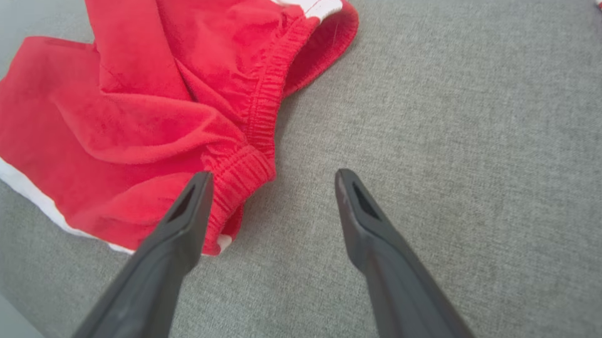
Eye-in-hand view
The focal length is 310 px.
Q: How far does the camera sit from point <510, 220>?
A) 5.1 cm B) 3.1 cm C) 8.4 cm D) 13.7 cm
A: D
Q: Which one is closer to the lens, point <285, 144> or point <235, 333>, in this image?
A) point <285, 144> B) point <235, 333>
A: B
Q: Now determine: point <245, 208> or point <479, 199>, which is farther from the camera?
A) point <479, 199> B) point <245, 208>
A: B
